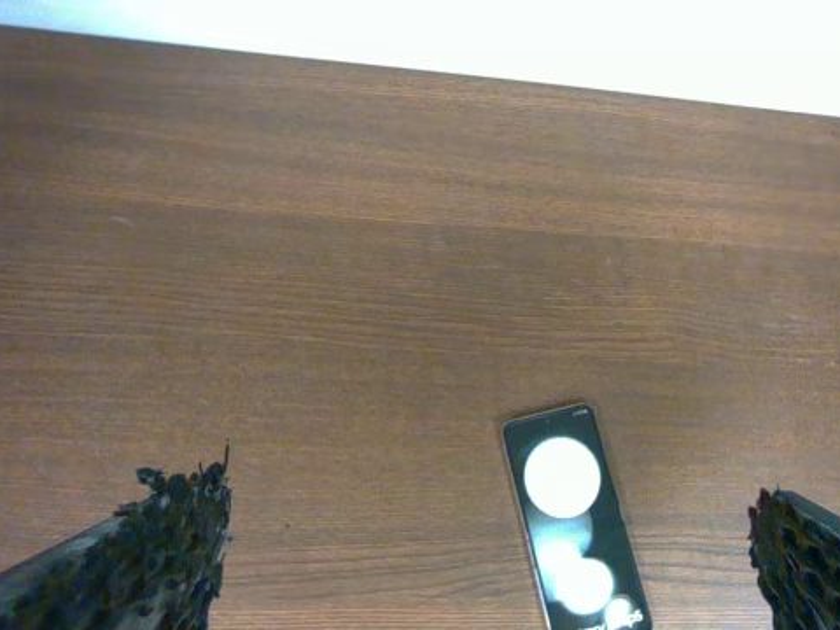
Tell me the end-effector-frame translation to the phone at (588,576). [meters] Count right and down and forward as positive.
+0.06, +0.26, +0.20

